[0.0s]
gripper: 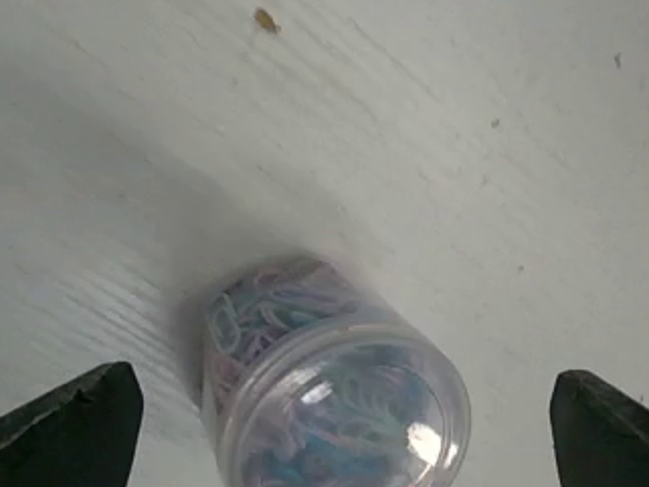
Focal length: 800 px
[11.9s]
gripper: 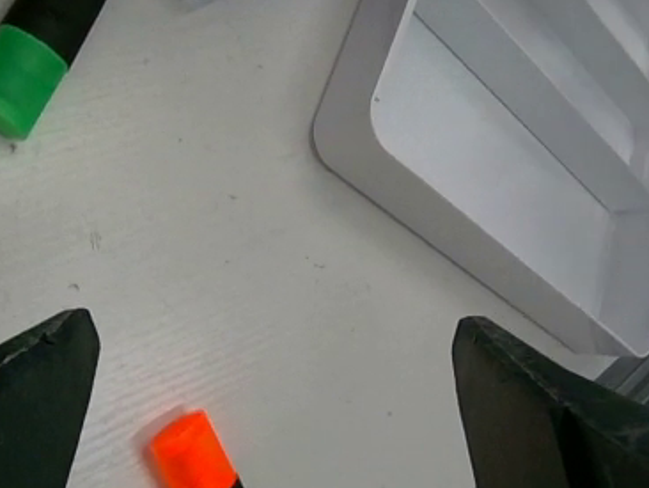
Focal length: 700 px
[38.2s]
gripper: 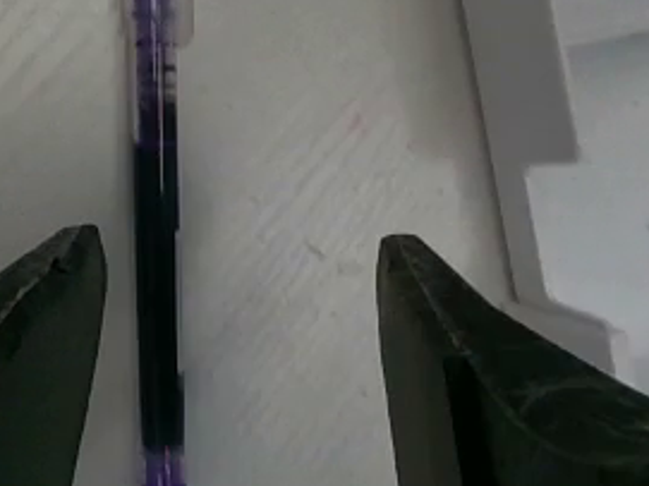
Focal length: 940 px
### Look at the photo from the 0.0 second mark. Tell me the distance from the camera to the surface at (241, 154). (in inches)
8.1 in

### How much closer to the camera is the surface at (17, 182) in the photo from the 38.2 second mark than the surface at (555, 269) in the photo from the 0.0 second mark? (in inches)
2.3 in

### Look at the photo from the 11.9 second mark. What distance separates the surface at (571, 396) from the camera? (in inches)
3.8 in

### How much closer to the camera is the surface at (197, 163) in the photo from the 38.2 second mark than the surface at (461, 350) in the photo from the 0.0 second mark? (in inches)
1.7 in

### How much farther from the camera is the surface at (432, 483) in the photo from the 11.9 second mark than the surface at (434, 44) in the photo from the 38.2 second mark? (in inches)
6.3 in

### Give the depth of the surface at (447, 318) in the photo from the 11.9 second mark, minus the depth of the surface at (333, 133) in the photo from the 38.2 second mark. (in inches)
7.2 in

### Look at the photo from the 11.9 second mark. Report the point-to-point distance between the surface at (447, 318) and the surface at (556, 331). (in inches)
3.7 in

